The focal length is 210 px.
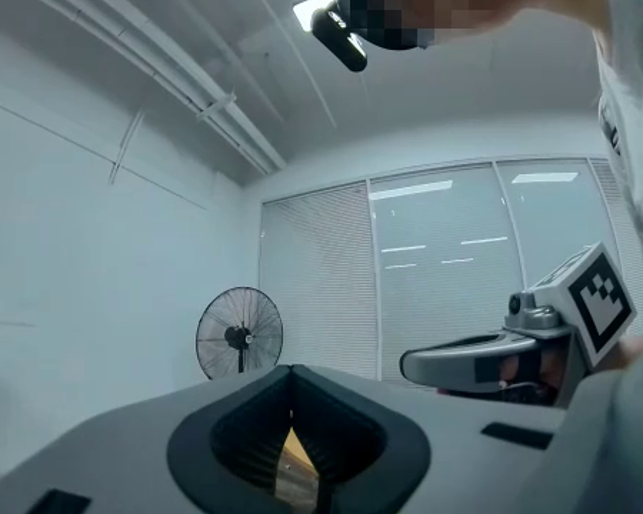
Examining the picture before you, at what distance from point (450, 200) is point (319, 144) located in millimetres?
1455

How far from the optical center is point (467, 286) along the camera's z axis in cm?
153.2

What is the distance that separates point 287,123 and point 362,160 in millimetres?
1188

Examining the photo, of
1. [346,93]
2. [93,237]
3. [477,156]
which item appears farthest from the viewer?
[346,93]

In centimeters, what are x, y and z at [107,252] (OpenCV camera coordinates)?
(-136.1, -4.8, 100.3)

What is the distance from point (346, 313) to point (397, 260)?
0.604m

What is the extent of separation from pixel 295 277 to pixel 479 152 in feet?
6.874

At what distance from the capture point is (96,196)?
937mm

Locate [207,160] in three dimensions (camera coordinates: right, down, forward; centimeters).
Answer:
(-114.7, -101.8, 195.0)

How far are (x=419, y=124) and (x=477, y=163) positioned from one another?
69.3cm

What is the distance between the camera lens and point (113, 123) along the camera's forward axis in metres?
1.015

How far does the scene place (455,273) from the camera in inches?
62.42

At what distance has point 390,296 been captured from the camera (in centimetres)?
169.6

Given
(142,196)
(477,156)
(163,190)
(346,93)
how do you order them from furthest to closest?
(346,93) → (477,156) → (163,190) → (142,196)

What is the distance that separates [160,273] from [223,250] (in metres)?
0.742

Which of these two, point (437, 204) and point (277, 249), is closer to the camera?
point (437, 204)

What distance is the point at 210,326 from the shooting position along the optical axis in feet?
4.793

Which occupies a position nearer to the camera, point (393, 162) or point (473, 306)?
point (473, 306)

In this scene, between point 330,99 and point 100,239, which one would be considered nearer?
point 100,239

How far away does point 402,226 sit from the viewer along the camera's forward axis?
1797 mm

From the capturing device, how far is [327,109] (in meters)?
1.892

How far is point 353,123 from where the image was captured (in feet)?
7.211

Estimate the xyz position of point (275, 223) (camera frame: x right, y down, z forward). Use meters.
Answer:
(-0.478, -0.354, 2.201)
